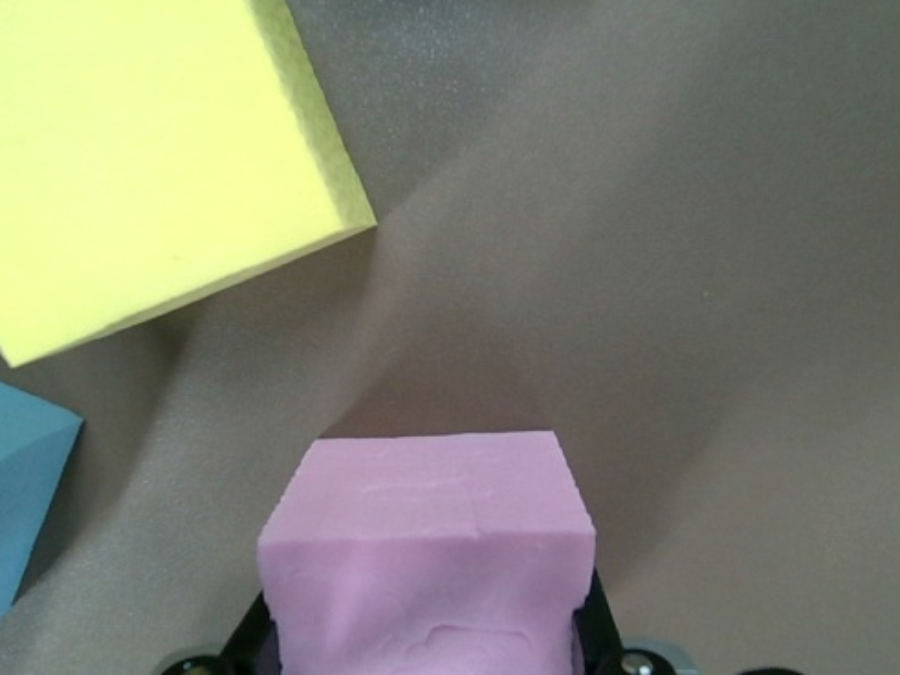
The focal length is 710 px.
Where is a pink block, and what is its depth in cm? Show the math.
Pixel: (426, 562)
Edge pixels: (270, 605), (578, 605)
Size in pixels = 578 − 270 = 308 px
True size ≈ 5.6 cm
Depth = focal length × true size ÷ size in pixels = 710 × 5.6 ÷ 308 = 12.9 cm
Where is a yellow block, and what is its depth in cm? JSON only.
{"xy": [116, 136], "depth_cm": 11.3}
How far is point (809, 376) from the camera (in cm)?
18.7
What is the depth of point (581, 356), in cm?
18.3
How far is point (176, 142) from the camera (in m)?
0.113
